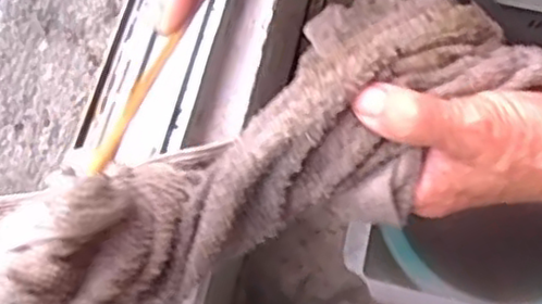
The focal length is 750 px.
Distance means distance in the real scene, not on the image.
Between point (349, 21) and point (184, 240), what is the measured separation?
5.02 inches

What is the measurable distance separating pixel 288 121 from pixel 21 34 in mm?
271

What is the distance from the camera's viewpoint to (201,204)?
13.39 inches

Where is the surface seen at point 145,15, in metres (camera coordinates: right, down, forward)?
(-0.086, -0.093, 0.500)

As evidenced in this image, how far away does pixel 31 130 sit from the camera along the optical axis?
47.5 centimetres

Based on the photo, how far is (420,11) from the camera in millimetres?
331

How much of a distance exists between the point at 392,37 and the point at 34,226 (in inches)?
6.45

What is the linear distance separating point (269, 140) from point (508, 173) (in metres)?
0.098

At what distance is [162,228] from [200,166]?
0.237ft

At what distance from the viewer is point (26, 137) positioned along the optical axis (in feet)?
1.554

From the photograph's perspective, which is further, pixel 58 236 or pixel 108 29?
pixel 108 29

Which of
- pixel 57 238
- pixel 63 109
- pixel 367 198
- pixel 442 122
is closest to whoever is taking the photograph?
pixel 57 238

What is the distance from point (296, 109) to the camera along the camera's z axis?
31.3cm

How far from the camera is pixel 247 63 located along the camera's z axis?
1.614 ft

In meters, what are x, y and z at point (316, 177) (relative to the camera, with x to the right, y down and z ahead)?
(0.019, 0.011, 0.324)

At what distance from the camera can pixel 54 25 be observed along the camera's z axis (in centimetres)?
50.2

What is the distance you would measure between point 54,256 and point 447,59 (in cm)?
18.1

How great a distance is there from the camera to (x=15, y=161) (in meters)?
0.468

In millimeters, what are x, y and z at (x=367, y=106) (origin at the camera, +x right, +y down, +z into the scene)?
(40, -19, 317)

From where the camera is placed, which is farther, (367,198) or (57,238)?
(367,198)

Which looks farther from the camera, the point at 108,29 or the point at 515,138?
the point at 108,29

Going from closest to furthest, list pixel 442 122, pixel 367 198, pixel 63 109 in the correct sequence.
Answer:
1. pixel 442 122
2. pixel 367 198
3. pixel 63 109

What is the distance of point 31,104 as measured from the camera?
18.96 inches
